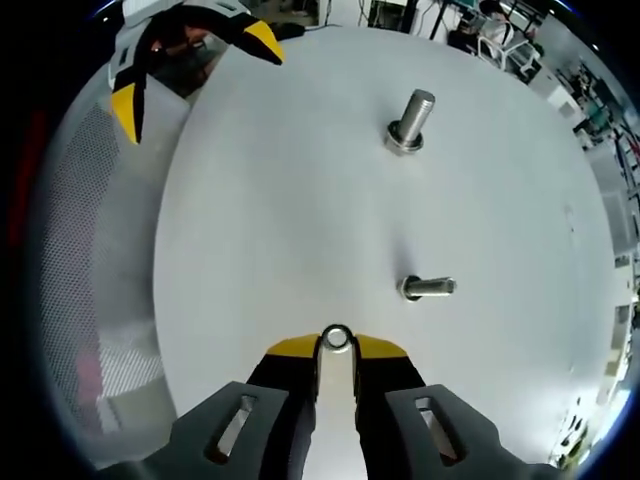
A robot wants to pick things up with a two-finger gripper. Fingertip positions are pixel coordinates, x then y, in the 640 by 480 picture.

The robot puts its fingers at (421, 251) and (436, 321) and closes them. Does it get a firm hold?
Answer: Yes

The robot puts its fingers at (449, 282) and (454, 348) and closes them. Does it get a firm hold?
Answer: No

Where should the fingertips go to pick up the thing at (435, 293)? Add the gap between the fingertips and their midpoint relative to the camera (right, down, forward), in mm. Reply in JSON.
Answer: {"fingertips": [[394, 302], [452, 273]], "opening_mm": 47, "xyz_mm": [62, 28, 123]}

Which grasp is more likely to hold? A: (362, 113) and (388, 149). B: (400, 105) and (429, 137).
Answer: B

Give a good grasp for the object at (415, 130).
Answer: [[389, 111], [434, 135]]

